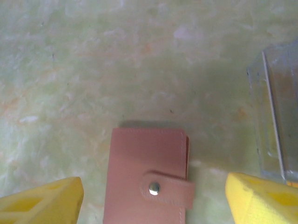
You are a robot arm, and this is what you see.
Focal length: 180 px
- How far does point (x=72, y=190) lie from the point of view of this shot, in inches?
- about 3.3 in
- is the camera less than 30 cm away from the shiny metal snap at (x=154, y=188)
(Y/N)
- Y
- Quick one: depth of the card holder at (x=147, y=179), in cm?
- about 16.0 cm
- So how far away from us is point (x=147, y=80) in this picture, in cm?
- about 20.2 cm
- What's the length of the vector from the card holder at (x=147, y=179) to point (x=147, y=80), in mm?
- about 104 mm
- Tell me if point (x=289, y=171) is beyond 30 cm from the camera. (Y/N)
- N
